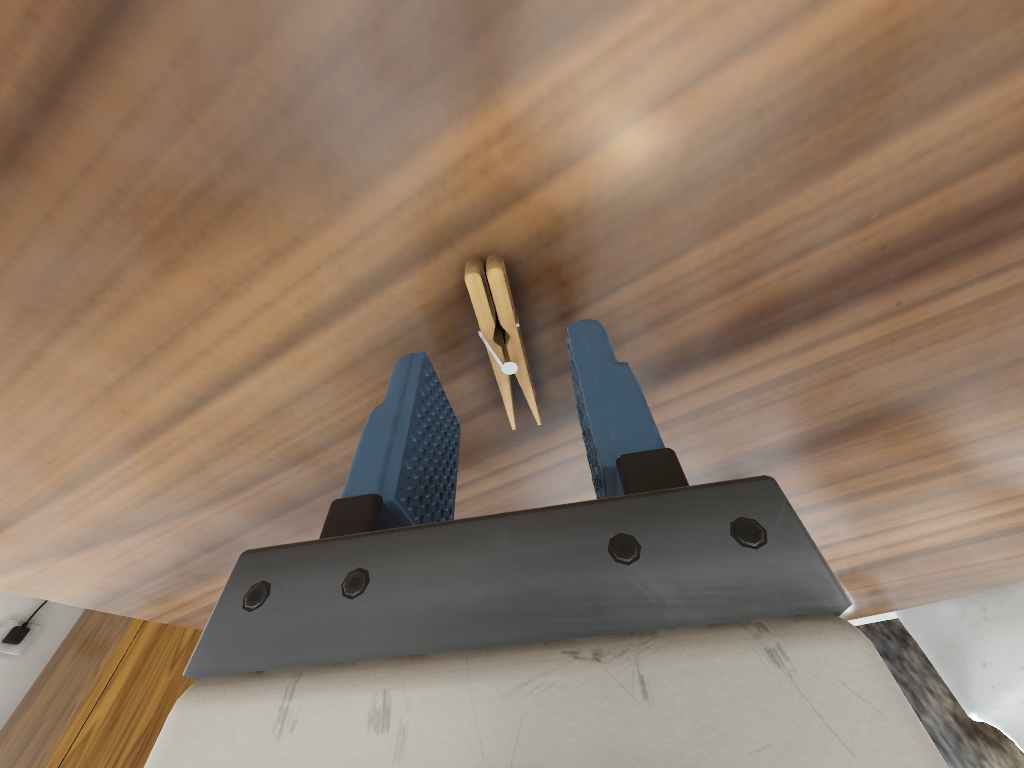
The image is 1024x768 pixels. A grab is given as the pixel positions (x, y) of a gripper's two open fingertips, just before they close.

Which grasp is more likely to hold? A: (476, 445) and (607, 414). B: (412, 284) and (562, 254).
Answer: B

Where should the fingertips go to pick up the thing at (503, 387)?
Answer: [[461, 356], [554, 339]]

